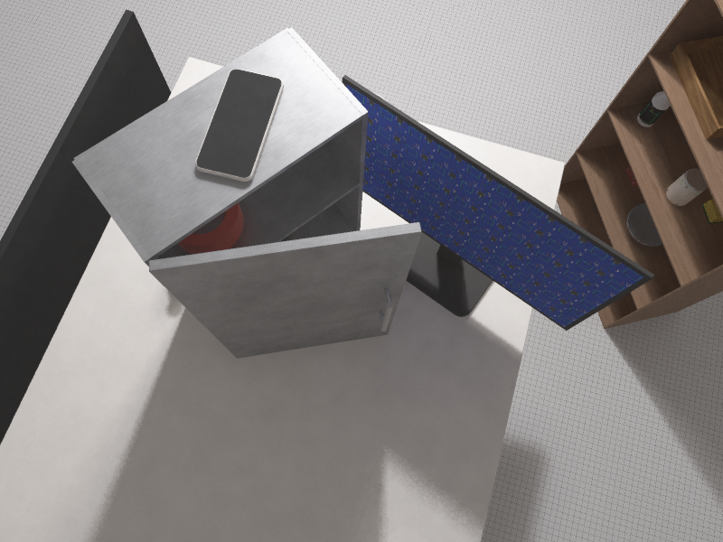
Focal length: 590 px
[request] which is deeper the monitor near (484, 226) or the point at (438, 291)
[reply] The point at (438, 291) is more distant.
[request] The phone near (239, 125) and the point at (168, 299): which one is nearer to the camera?
[reply] I'd say the phone near (239, 125).
[request] The point at (165, 112) to the point at (615, 509), how far (centimeters)?
[reply] Approximately 200.1 cm.
[request] Looking at this photo, what's the depth of the point at (615, 509) (centimeters)?
[reply] Looks like 204.3 cm.
